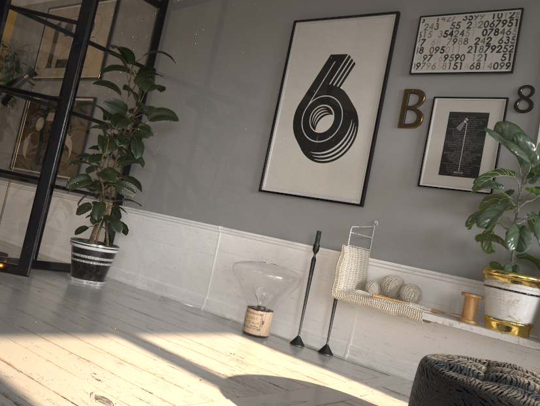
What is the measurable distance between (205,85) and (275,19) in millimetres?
768

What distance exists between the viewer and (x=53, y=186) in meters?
4.38

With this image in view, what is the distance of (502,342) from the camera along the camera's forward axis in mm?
2908

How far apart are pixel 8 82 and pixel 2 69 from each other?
92 mm

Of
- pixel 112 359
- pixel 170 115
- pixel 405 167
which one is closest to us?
pixel 112 359

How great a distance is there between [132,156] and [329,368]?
211 cm

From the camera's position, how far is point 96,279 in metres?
4.19

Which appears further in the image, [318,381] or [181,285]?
[181,285]

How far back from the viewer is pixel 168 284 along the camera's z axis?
4391mm

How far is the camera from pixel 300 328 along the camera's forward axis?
3477 millimetres

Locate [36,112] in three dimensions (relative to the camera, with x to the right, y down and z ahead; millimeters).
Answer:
(-1586, -616, 3890)

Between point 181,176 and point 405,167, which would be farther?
point 181,176

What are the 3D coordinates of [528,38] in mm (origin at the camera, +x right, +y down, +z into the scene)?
(1384, -877, 3070)

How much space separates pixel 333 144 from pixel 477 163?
0.92 meters

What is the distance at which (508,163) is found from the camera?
3.03 m

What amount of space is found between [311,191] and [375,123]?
23.4 inches

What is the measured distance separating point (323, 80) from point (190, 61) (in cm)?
137

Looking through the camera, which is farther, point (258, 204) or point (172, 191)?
point (172, 191)

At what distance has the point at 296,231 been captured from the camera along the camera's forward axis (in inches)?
148

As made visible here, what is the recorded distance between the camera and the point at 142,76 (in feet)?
13.8

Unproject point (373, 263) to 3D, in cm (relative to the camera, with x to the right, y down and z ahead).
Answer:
(60, 35, 338)

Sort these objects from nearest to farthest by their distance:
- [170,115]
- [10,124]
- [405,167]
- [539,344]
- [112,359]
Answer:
[112,359] → [539,344] → [405,167] → [10,124] → [170,115]

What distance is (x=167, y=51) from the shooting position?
489 centimetres
